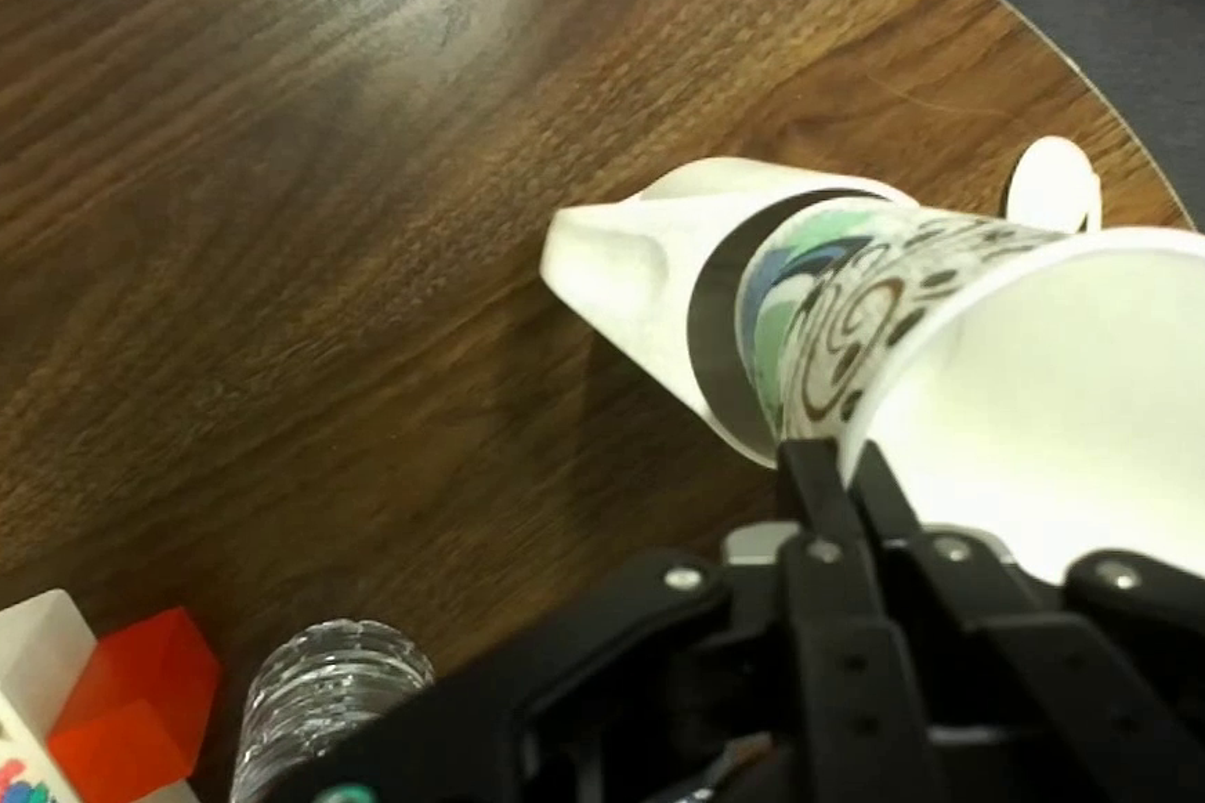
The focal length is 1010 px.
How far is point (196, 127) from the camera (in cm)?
30.9
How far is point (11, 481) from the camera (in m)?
0.322
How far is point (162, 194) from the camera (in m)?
0.311
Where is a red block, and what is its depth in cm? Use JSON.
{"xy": [134, 709], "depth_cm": 29.0}
